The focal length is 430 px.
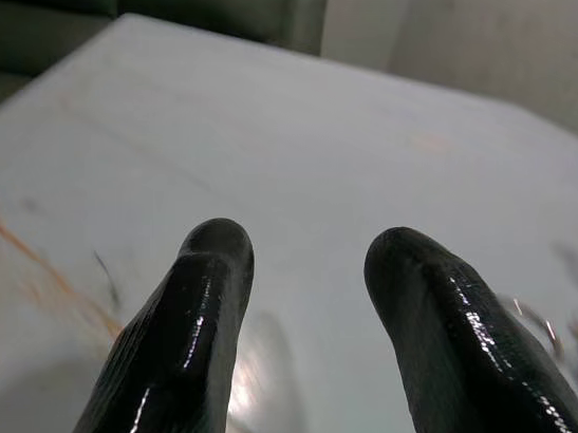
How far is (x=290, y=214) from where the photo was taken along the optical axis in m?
0.28

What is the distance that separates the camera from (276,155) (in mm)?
358

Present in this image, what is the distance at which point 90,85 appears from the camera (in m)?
0.40

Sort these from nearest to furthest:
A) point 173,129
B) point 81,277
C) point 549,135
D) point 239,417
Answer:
point 239,417, point 81,277, point 173,129, point 549,135

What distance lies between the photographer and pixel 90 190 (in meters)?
0.25

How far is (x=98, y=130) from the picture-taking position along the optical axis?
31.9 cm

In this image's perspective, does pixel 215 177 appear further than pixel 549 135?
No

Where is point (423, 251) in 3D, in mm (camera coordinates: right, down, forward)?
(26, 7, 85)

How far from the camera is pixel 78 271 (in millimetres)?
189

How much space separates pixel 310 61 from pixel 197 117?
46.5 cm

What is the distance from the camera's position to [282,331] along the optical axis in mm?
188

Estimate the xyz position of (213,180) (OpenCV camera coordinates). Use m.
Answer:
(-0.051, -0.025, 0.294)

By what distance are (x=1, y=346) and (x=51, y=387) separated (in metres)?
0.03

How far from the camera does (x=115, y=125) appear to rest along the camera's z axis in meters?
0.33

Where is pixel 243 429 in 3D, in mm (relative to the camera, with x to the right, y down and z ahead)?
(-15, 72, 147)

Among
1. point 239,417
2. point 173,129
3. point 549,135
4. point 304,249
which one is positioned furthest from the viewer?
point 549,135

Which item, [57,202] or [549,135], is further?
[549,135]

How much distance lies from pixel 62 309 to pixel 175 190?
115mm

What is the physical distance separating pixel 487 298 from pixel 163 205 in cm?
21.1

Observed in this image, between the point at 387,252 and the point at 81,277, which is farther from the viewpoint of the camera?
the point at 81,277

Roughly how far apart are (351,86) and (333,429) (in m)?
0.65

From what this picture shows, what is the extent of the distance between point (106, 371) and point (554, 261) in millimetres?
326

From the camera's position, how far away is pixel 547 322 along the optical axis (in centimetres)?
23.7
